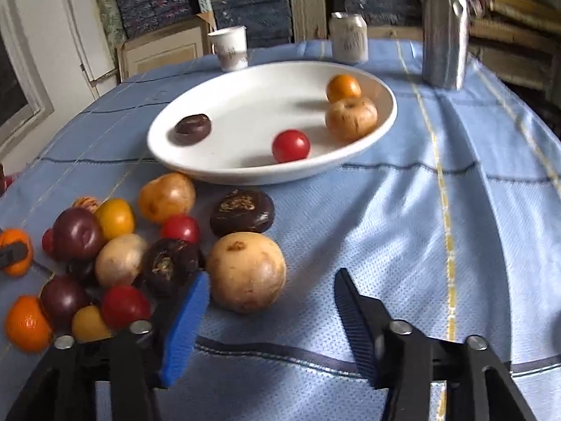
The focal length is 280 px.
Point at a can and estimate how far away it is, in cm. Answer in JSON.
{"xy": [348, 28], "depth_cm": 37.4}
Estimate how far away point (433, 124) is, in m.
0.26
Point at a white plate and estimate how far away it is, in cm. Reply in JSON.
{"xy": [249, 105], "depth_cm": 33.3}
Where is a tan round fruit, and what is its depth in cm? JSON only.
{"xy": [244, 266], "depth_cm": 13.5}
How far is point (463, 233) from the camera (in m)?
0.15
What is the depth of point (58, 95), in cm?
104.0
